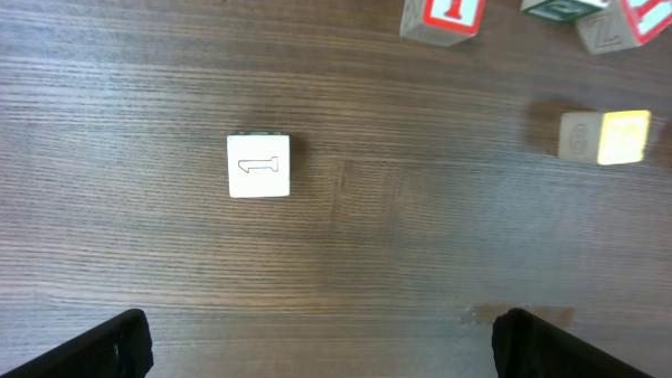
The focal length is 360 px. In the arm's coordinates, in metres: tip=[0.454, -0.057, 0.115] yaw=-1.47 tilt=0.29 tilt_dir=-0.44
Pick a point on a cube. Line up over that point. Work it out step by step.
Cube: pixel (602, 138)
Spot straight below the gripper: (295, 214)
Offset right in the image: about 0.172 m
Offset up in the image: about 0.047 m
Image right, in the arm's axes = (cos(yaw), sin(yaw)) = (cos(-1.47), sin(-1.47)) = (0.101, -0.995)
Image up, in the arm's axes = (-sin(yaw), cos(yaw)) = (0.995, 0.101)
Move = offset right * image right + offset up * image up = 0.172 * (0.101, -0.995) + 0.047 * (0.995, 0.101) = (0.064, -0.166) m
New position = tip + move = (0.454, -0.057) + (0.064, -0.166) = (0.518, -0.223) m
Length of the move = sqrt(0.064^2 + (-0.166)^2) = 0.178 m
Lined up before the move (within 0.02 m)? 0.178 >= 0.02, so no
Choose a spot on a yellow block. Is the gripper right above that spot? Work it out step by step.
Yellow block: pixel (624, 130)
Spot straight below the gripper: (295, 214)
Offset right in the image: about 0.185 m
Offset up in the image: about 0.052 m
Image right, in the arm's axes = (cos(yaw), sin(yaw)) = (cos(-1.47), sin(-1.47)) = (0.101, -0.995)
Image up, in the arm's axes = (-sin(yaw), cos(yaw)) = (0.995, 0.101)
Move = offset right * image right + offset up * image up = 0.185 * (0.101, -0.995) + 0.052 * (0.995, 0.101) = (0.070, -0.179) m
New position = tip + move = (0.454, -0.057) + (0.070, -0.179) = (0.524, -0.236) m
Length of the move = sqrt(0.070^2 + (-0.179)^2) = 0.192 m
Lined up (within 0.02 m)? 0.192 >= 0.02, so no
